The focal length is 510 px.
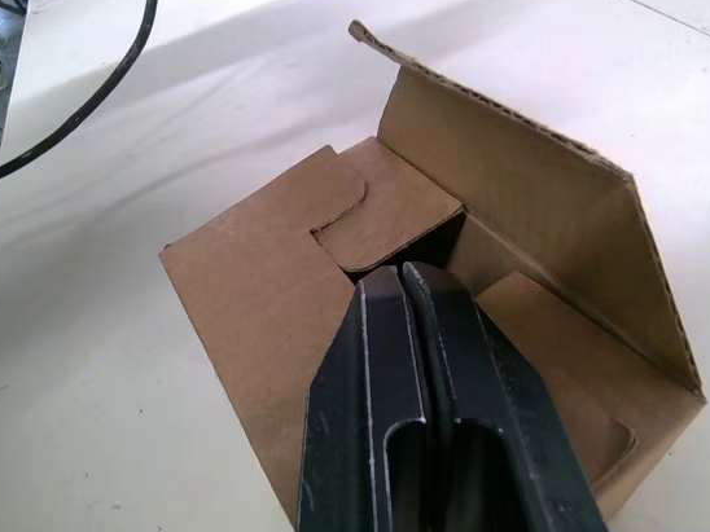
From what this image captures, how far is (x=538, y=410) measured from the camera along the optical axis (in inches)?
2.42

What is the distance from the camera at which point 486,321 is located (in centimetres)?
7.2

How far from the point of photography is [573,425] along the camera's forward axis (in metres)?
0.083

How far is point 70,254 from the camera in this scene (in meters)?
0.256

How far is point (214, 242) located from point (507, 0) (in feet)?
0.975

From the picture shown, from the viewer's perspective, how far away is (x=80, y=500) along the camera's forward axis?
0.176 m

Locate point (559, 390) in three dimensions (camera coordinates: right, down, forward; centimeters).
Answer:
(3.6, 2.2, 8.8)

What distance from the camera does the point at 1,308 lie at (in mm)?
242

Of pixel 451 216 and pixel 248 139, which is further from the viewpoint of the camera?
pixel 248 139

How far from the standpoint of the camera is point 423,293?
7.7 cm

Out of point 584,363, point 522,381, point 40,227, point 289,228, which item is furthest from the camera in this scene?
point 40,227

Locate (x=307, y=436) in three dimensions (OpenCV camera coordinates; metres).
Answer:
(-0.006, 0.021, 0.061)

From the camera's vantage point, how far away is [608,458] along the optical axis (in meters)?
0.080

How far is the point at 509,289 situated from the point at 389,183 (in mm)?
43

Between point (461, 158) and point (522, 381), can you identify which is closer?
point (522, 381)

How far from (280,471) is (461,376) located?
0.043 metres

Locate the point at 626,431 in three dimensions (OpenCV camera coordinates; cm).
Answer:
(4.5, 2.7, 8.3)

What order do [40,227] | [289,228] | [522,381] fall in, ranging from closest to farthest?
[522,381] → [289,228] → [40,227]

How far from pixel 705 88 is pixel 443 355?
0.854 feet

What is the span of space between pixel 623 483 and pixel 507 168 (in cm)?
6.1

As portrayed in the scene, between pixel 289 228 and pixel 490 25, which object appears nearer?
pixel 289 228

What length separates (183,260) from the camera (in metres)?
0.127
